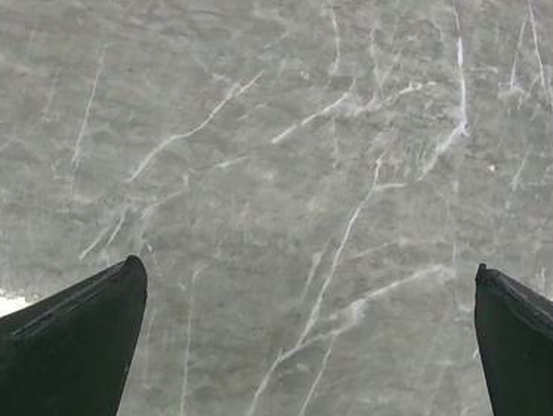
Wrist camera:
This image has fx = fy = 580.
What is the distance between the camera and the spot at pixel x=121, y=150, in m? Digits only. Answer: 0.373
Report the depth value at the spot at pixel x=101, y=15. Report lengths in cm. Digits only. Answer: 39.9
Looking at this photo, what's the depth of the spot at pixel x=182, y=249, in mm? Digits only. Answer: 365
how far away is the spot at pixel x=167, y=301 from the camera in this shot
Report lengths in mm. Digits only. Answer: 352
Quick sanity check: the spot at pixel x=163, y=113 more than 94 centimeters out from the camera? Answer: no
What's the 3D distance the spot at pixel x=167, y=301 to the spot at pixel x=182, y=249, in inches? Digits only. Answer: 1.3
